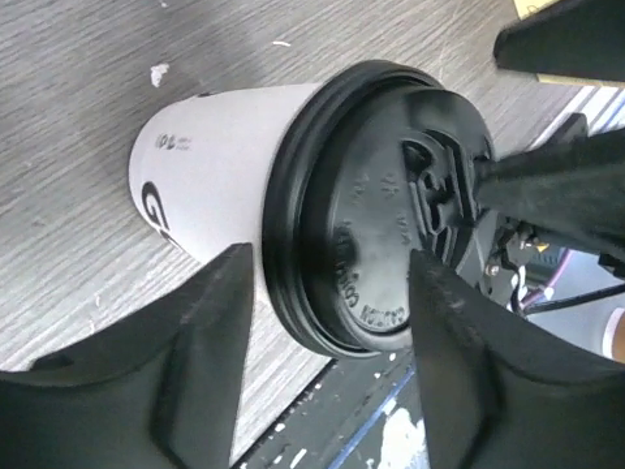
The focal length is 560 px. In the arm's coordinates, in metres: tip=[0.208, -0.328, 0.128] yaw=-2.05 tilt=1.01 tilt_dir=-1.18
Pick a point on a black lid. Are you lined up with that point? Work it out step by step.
Black lid: pixel (386, 140)
Where the gripper would land if it went straight down: (329, 257)
Gap right in the image ≈ 0.015 m
Gap up in the image ≈ 0.030 m
Image right, in the arm's axes = (cos(yaw), sin(yaw)) = (cos(-2.05), sin(-2.05)) = (-0.461, -0.887)
Image up, in the arm's axes = (-sin(yaw), cos(yaw)) = (0.887, -0.461)
Move = gap right × image right + gap up × image up = 0.015 × (-0.461, -0.887) + 0.030 × (0.887, -0.461) = (0.020, -0.027) m
Goal = tip + move = (0.208, -0.328) + (0.020, -0.027) = (0.228, -0.355) m
Length of the move = √(0.020² + (-0.027)²) = 0.034 m
Lined up (within 0.02 m)? 0.034 ≥ 0.02, so no
